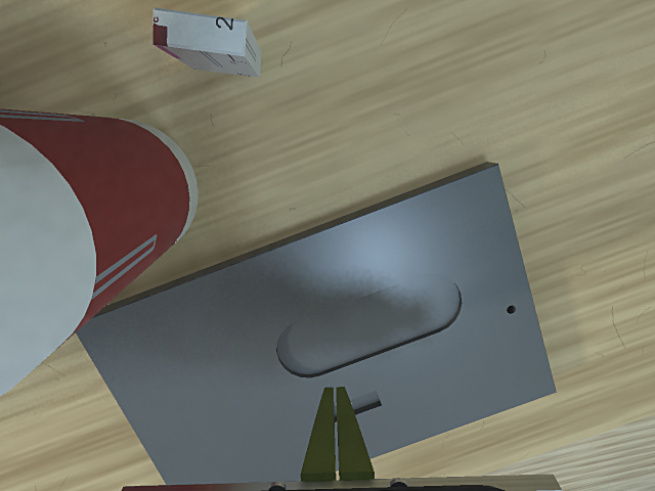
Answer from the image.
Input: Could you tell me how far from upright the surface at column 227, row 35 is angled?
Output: 90°.
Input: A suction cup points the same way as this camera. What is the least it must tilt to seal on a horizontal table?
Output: 15°.
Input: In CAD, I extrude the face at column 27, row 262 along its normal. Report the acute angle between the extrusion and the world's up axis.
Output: 62°.
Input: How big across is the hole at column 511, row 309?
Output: 4 mm.
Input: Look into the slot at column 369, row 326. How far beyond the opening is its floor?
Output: 3 mm.
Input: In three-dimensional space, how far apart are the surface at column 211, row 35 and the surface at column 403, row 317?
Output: 139 mm.
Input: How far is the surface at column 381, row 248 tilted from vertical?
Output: 90°.
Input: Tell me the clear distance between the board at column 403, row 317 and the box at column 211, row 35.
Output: 67 mm.
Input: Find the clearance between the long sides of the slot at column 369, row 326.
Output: 30 mm.
